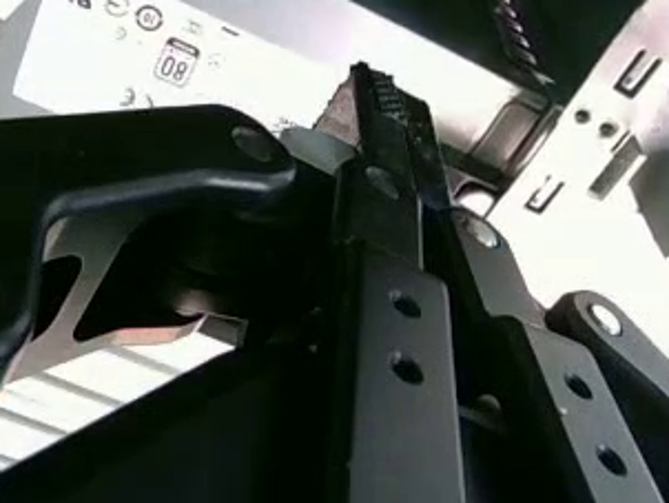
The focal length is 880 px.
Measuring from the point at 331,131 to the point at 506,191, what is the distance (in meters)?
0.080

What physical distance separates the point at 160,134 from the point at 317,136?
36mm

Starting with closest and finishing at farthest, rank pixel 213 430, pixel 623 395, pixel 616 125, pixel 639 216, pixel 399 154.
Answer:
pixel 213 430, pixel 623 395, pixel 399 154, pixel 616 125, pixel 639 216

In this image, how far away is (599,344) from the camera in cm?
11.5

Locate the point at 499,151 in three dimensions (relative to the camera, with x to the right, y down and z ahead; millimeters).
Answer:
(42, -26, 226)

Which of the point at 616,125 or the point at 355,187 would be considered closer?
the point at 355,187

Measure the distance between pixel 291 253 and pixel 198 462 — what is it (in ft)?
0.146

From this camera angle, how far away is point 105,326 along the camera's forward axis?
0.350ft

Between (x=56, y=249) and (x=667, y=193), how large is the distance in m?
0.360

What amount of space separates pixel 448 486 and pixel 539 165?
151 mm

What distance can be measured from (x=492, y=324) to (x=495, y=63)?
0.129m

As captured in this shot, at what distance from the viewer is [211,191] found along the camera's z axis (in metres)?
0.105

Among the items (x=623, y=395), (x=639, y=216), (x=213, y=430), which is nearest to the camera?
(x=213, y=430)

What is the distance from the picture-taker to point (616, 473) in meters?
0.088

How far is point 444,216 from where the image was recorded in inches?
5.07

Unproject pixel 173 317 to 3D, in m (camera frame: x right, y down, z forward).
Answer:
(-0.020, 0.008, 0.112)

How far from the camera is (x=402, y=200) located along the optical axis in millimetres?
122

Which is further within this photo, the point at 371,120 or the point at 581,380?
the point at 371,120

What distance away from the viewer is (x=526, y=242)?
229 mm

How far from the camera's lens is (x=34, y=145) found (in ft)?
0.312

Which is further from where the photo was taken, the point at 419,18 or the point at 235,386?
the point at 419,18

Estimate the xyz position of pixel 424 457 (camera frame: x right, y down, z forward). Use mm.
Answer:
(8, 17, 77)

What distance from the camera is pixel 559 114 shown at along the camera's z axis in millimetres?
209
